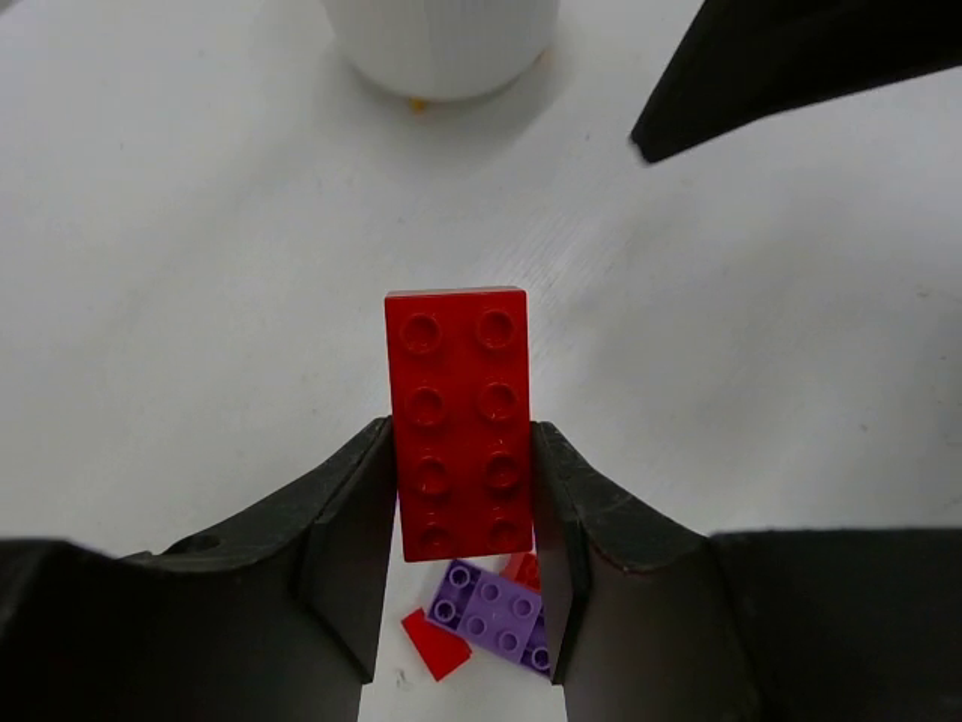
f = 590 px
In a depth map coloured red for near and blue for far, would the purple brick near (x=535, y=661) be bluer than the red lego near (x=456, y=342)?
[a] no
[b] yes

b

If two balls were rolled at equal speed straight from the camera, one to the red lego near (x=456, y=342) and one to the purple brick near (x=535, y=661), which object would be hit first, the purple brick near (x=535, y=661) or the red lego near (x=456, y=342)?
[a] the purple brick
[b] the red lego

b

